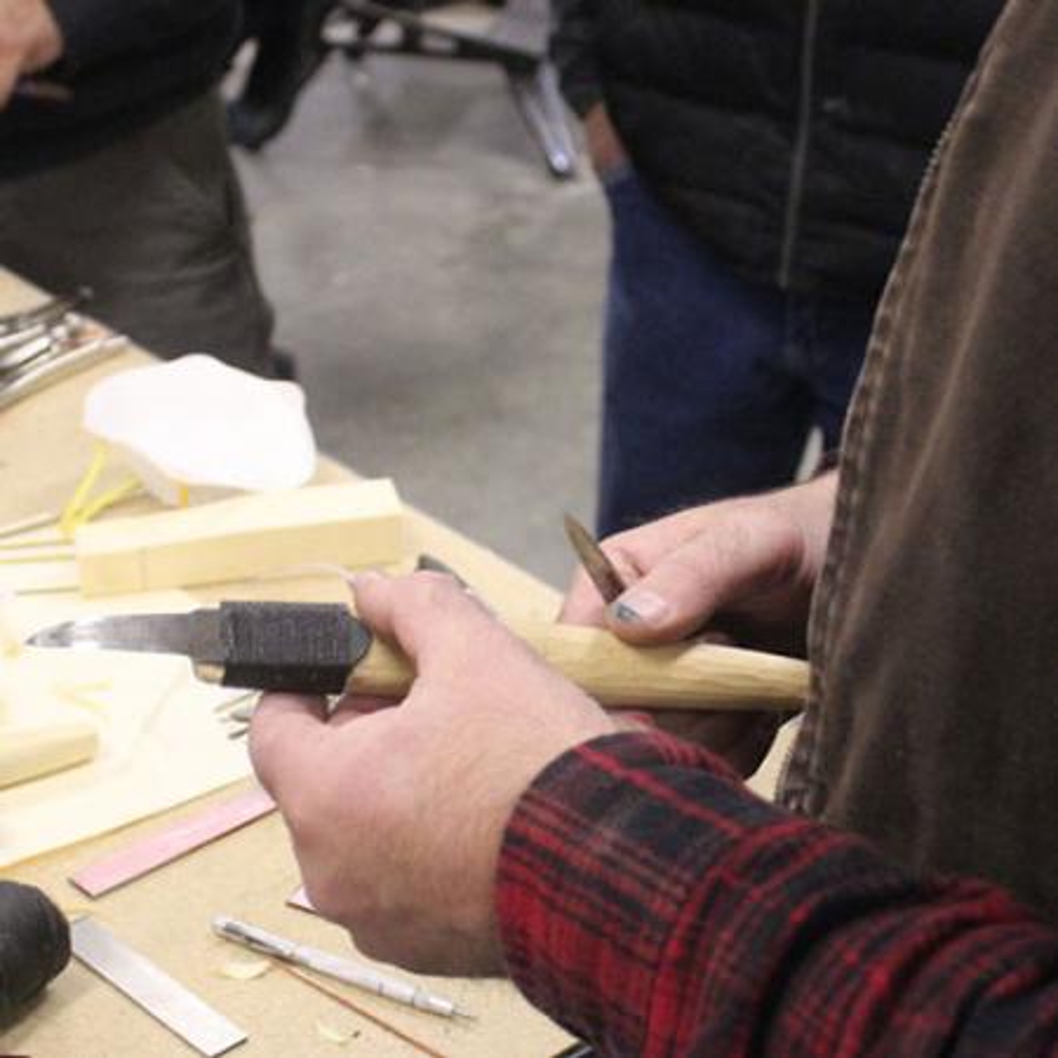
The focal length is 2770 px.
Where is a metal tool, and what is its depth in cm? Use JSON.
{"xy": [389, 673], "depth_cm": 99.1}
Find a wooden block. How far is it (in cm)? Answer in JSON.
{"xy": [243, 539], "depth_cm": 134.6}
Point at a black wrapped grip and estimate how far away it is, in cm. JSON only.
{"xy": [290, 645], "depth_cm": 98.8}
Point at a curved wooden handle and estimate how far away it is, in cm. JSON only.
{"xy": [631, 671], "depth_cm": 106.1}
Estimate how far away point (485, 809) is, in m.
0.91
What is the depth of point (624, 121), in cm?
175.7
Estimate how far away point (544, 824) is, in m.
0.90
